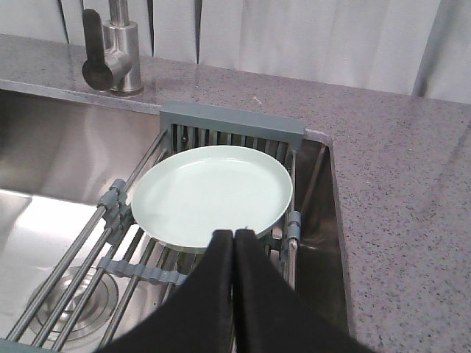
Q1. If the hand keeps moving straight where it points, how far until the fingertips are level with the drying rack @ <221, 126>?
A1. 37.0 cm forward.

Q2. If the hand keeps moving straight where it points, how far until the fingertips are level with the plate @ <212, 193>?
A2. 29.6 cm forward.

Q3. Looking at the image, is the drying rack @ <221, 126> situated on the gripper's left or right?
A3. Hmm, left.

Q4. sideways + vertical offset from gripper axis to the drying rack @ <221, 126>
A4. It's 1.4 cm to the left and 5.6 cm down.

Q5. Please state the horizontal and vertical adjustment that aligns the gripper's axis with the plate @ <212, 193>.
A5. The alignment correction needed for the plate @ <212, 193> in the gripper's own frame is 2.4 cm to the left and 12.0 cm down.

